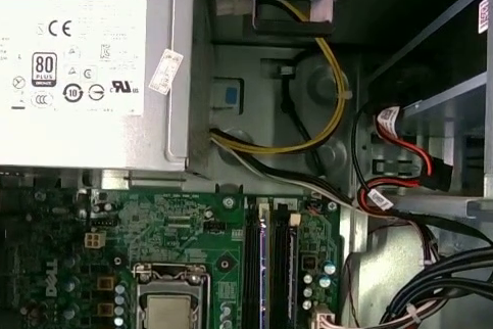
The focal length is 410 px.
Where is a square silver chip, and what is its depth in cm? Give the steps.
Pixel: (167, 324)
Opposite edges: (146, 319), (191, 319)
Size in the image = 191 − 146 = 45 px
True size ≈ 3.1 cm
Depth = focal length × true size / size in the image = 410 × 3.1 / 45 = 28.2 cm
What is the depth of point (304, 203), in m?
0.284
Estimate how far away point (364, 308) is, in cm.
30.0
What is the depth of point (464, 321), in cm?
30.8
